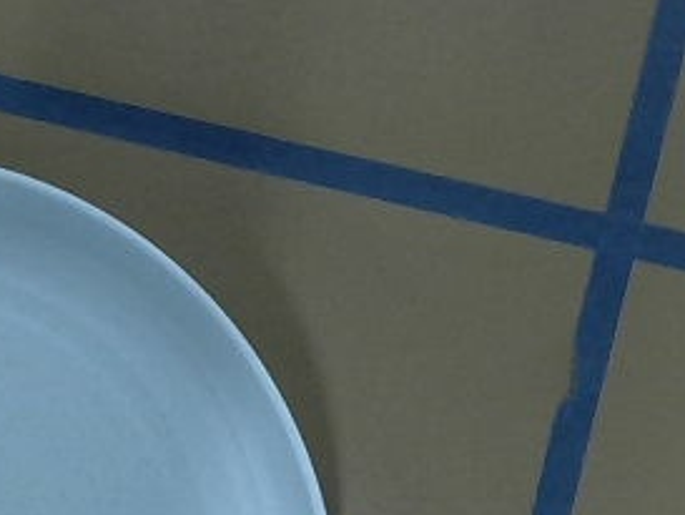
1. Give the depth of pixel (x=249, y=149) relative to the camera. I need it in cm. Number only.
31.0
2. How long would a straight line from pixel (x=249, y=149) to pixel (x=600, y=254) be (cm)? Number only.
9.6
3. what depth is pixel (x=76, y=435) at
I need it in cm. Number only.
30.6
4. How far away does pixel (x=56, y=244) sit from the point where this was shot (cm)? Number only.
29.1
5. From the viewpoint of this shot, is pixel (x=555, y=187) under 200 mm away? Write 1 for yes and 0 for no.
0
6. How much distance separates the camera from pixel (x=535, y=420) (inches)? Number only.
12.6
